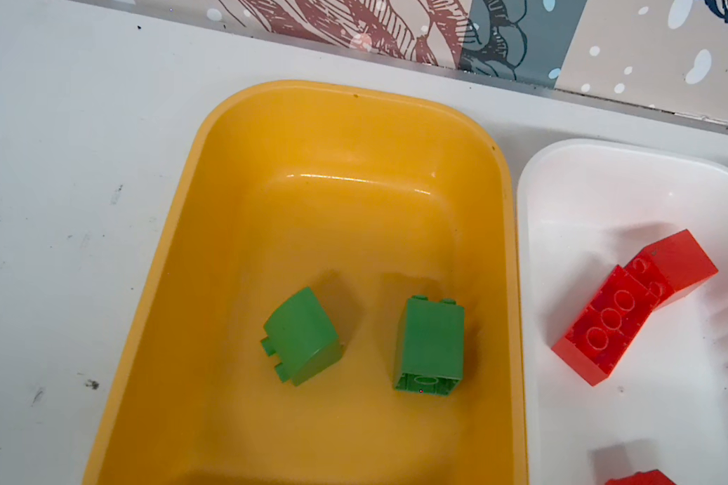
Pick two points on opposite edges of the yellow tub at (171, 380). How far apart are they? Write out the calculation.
Actual span ≈ 16.3 cm
Opposite edges: (124, 351), (523, 400)
Span in the image = √((523 − 124)² + (400 − 351)²) = 402 px
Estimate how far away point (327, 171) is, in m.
0.31
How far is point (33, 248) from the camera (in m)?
0.27
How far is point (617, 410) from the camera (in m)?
0.28
